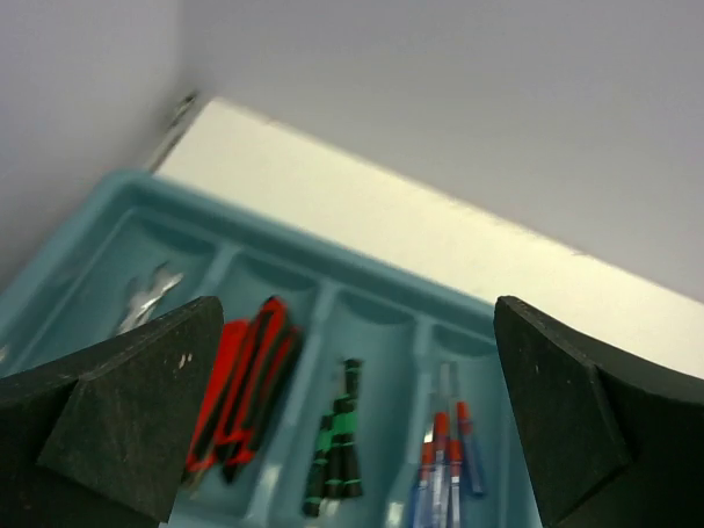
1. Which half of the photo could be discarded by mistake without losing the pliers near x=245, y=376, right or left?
right
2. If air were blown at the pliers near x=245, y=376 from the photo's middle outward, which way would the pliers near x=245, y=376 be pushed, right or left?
left
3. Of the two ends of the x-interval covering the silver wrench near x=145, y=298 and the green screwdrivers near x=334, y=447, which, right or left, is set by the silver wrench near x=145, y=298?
left
